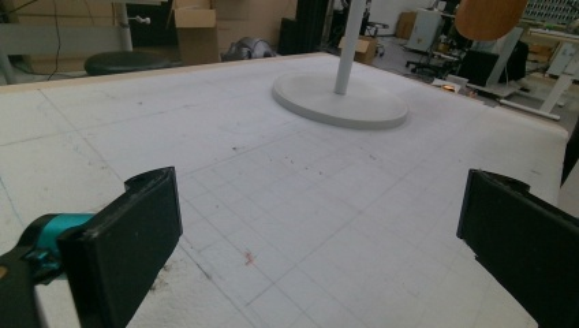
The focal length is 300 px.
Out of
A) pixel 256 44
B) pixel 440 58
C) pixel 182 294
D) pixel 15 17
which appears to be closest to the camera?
pixel 182 294

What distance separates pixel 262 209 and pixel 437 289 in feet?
0.417

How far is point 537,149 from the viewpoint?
1.387ft

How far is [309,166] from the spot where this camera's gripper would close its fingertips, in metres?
0.180

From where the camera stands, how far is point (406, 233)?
0.735ft

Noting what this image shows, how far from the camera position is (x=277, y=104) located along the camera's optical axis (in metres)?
0.433

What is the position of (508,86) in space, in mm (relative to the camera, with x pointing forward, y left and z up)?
(2961, -2229, 773)

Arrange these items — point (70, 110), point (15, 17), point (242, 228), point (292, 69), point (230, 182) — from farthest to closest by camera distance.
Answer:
point (15, 17) > point (292, 69) > point (70, 110) > point (230, 182) > point (242, 228)

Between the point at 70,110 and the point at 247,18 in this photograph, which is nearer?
the point at 70,110

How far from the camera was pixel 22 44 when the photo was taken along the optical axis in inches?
68.53

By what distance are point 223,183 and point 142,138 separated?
11.0cm

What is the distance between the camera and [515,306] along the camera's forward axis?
180 millimetres

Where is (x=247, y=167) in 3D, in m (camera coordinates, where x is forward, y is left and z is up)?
(0.274, 0.037, -0.004)

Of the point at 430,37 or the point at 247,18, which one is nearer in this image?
the point at 247,18

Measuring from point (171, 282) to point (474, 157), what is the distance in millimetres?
369

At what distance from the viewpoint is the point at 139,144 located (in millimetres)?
283

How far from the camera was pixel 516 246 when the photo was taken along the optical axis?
2.83 inches

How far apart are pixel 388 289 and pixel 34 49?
93.81 inches

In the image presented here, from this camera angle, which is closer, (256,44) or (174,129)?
(174,129)

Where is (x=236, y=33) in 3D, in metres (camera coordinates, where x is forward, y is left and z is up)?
(2.816, 0.489, 1.240)

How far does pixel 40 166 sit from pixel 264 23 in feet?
10.174

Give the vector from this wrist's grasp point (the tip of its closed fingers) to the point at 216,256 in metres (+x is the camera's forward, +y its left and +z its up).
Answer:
(0.067, 0.054, -0.050)

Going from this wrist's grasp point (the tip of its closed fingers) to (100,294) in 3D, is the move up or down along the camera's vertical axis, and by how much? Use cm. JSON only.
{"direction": "down", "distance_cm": 1.9}

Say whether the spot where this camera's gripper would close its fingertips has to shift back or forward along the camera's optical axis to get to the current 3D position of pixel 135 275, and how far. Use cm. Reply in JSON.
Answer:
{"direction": "back", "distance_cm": 4.4}

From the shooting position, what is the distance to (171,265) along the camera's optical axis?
0.553ft

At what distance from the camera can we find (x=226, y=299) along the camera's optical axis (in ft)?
0.510

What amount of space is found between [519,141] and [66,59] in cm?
235.5
